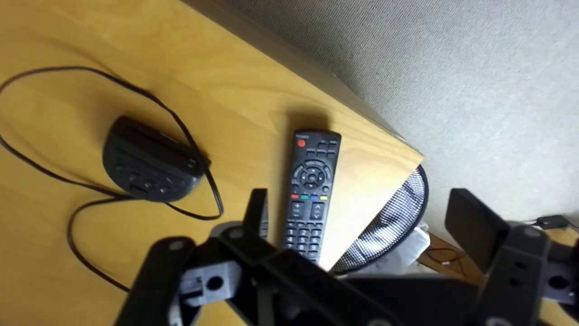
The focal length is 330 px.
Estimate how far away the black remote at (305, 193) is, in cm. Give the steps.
Physical size ≈ 4.5 cm
Endpoints: (289, 191), (330, 198)
Size in the image = √((330 − 289)² + (198 − 191)²) = 42 px
Distance from the camera = focal length × physical size / size in the image = 330 × 4.5 / 42 = 35.4 cm
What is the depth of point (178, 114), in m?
0.340
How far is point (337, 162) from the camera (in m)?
0.351
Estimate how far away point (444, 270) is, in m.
1.462
